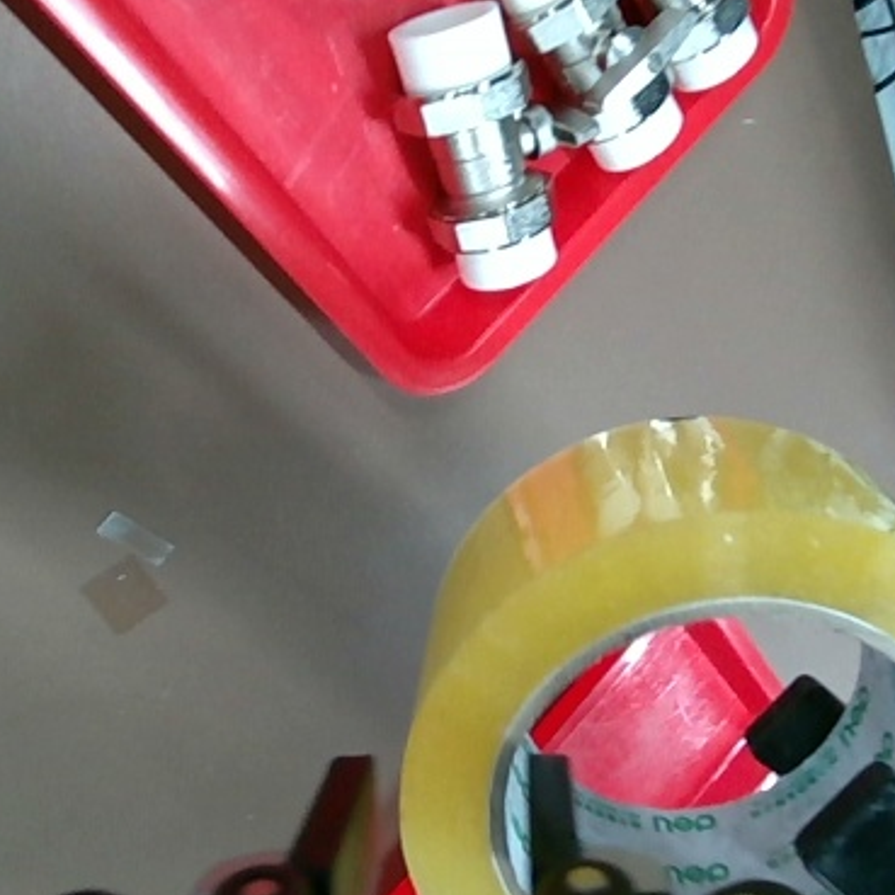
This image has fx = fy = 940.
> how far away is the tape at 668,522 from the camera in this shot
Give it in centimeters. Digits only.
13.3
> How far do I need to slide sideways to line up with the tape at 668,522 in centimeters? Digits only. Use signs: + is right.
3.3
